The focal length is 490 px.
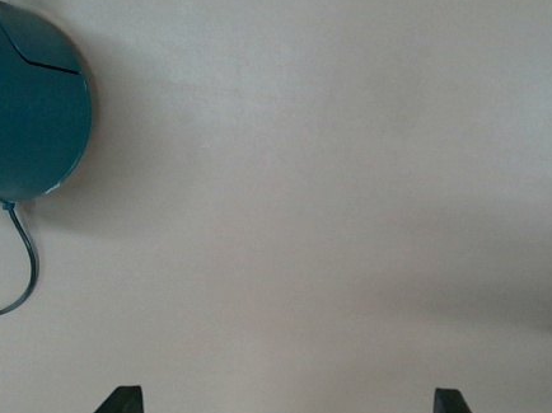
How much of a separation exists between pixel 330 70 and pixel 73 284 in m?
0.43

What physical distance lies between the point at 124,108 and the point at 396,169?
0.34 metres

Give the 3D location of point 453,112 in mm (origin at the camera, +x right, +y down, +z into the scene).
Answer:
(210, -111, 573)

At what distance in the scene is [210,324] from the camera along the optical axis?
2.125 ft

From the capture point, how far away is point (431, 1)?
559 millimetres

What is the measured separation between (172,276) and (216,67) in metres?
0.27

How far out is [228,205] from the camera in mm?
622

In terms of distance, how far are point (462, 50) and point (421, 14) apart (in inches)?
2.44

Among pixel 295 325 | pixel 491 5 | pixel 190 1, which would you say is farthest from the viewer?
pixel 295 325

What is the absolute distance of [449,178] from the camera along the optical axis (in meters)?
0.58

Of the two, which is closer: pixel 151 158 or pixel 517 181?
pixel 517 181

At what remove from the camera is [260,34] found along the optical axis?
58.8 centimetres

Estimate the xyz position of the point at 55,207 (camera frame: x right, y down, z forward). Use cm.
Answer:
(-27.8, 0.3, 64.9)

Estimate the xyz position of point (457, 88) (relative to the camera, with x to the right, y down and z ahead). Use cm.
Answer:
(21.2, -13.9, 56.8)

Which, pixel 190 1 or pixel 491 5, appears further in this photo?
pixel 190 1

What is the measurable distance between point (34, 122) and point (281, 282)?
0.33 metres

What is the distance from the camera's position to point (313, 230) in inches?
24.13

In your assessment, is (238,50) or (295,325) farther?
(295,325)

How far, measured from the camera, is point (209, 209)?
62.5 cm

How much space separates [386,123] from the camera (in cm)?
58.4

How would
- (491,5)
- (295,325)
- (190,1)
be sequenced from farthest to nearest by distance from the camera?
(295,325) > (190,1) > (491,5)

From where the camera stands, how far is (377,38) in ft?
1.88

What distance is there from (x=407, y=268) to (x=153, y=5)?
0.44m
